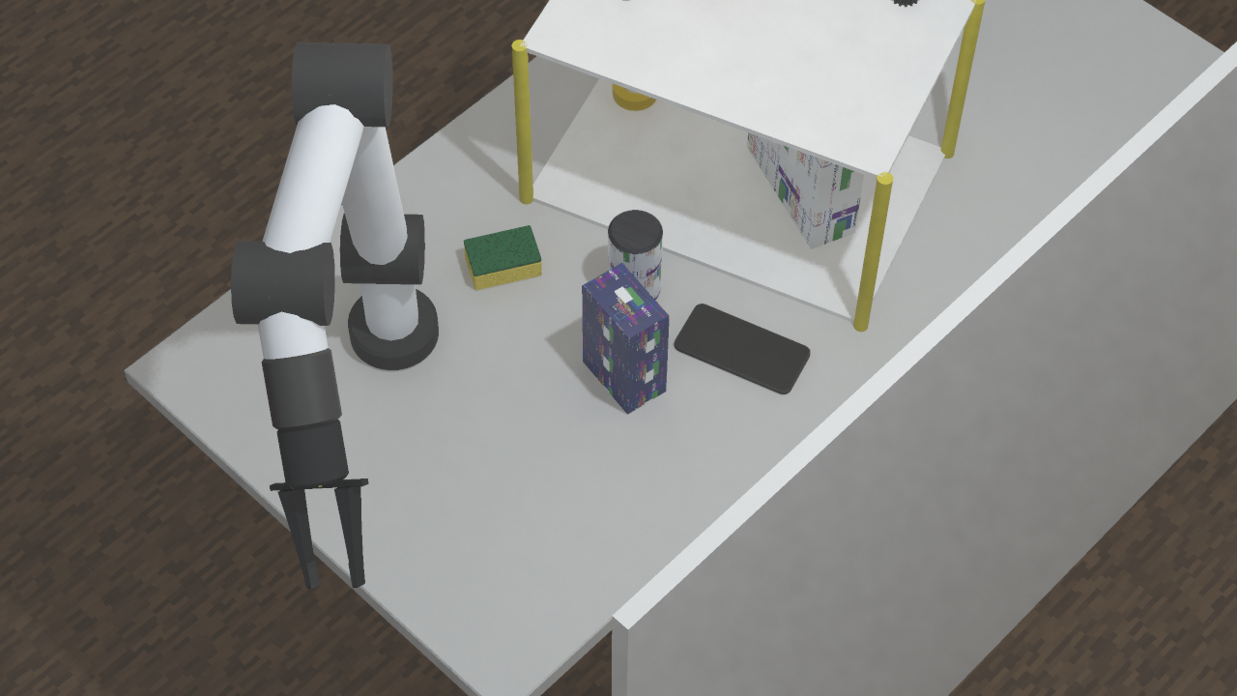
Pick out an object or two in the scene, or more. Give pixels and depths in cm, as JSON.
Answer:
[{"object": "phone", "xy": [742, 348], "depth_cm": 276.2}, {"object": "can", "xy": [637, 247], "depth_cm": 270.5}]

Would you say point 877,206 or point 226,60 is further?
point 226,60

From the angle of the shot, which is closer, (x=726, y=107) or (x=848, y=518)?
(x=848, y=518)

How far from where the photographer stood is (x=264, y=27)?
3.938m

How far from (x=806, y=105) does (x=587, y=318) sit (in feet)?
1.169

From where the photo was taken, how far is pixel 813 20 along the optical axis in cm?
268.3

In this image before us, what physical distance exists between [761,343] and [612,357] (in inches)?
8.27

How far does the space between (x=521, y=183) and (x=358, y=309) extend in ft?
0.895

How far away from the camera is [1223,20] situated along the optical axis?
396.0cm

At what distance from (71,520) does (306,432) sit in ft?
4.217

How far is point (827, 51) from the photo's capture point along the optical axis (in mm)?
2656

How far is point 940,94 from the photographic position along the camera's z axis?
3.002 m

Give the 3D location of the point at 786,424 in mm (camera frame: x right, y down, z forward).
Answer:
(200, 92, 2711)

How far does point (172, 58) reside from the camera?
12.784 feet

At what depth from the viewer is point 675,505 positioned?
104.24 inches

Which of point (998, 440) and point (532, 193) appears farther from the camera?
point (532, 193)

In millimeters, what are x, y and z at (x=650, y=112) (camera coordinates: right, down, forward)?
(42, -308, 2972)

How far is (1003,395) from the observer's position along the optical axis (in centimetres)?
248.2
